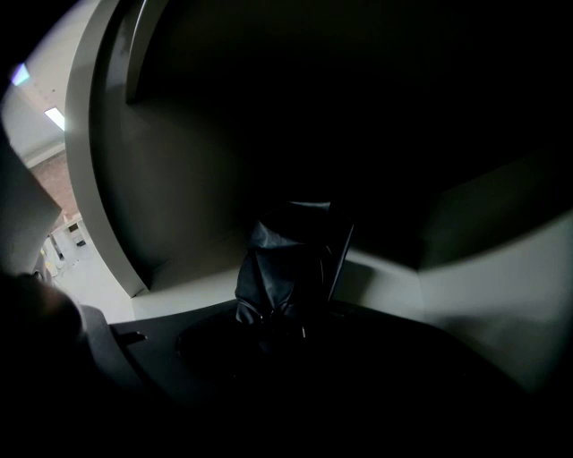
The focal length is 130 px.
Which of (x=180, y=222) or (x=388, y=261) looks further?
(x=388, y=261)

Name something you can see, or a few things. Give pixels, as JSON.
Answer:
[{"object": "black folded umbrella", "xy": [285, 269]}]

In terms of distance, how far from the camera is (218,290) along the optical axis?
0.400 ft

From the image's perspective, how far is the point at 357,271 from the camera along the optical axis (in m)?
0.157

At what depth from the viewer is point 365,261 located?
17.3 centimetres

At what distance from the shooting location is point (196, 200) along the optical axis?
0.154m

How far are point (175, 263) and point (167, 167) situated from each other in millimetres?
114

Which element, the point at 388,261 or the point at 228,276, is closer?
the point at 228,276

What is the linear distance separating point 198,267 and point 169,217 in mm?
68

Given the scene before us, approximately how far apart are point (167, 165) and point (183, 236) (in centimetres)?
8.8

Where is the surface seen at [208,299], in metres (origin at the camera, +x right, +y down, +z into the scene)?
(-0.076, 0.067, 0.111)

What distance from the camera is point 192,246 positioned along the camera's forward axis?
6.42 inches

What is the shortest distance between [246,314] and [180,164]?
6.53 inches

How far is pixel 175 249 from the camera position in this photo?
14.2 cm

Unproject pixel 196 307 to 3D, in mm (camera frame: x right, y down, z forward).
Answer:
(-84, 72, 102)

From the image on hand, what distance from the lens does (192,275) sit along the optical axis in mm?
132

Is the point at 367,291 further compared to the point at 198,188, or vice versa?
the point at 198,188

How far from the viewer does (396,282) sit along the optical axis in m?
0.137
